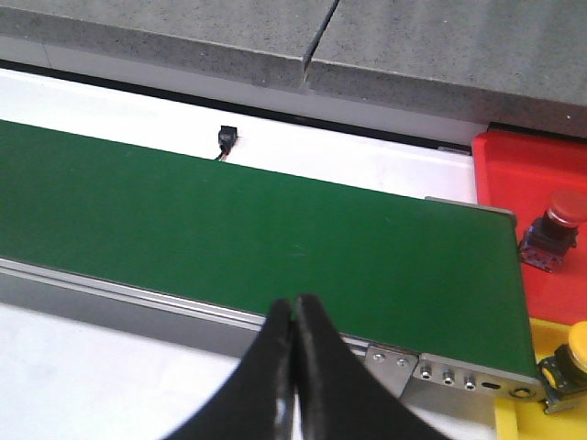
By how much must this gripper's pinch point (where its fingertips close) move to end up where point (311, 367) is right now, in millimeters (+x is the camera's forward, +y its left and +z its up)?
(-35, -2, 3)

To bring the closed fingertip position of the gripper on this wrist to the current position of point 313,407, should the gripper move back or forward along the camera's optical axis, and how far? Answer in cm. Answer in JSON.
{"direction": "back", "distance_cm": 4.5}

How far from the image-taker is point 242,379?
0.08 metres

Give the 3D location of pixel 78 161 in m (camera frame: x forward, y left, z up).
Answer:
(0.403, 0.194, 0.043)

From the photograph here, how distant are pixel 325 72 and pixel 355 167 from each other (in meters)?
0.11

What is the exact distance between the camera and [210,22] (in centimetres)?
55.6

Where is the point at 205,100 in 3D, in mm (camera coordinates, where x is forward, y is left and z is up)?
(597, 120, 146)

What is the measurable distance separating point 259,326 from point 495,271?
18.1cm

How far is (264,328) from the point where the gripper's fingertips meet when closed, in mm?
24

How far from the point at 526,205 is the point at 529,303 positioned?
0.435ft

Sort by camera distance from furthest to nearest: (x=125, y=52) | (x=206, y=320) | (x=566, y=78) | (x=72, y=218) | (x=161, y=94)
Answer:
(x=161, y=94) → (x=125, y=52) → (x=566, y=78) → (x=72, y=218) → (x=206, y=320)

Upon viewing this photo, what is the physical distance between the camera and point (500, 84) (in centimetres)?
48.1

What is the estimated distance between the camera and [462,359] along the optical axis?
290 millimetres

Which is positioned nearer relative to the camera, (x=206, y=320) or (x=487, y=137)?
(x=206, y=320)

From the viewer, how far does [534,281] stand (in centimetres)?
41.5

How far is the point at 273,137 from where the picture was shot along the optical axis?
55.6 cm

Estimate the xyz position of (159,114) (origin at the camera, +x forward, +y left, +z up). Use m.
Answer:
(0.575, 0.175, 0.123)

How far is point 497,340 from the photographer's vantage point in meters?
0.30

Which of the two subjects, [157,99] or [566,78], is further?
[157,99]

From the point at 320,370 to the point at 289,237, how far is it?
0.28 metres

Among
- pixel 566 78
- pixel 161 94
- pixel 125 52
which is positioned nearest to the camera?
pixel 566 78

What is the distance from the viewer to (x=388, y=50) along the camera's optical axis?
524 millimetres

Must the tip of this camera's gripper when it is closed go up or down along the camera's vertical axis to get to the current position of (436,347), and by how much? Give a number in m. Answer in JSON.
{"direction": "down", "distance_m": 0.058}

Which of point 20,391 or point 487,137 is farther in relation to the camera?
point 487,137

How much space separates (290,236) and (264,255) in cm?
2.7

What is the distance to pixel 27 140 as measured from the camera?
417 mm
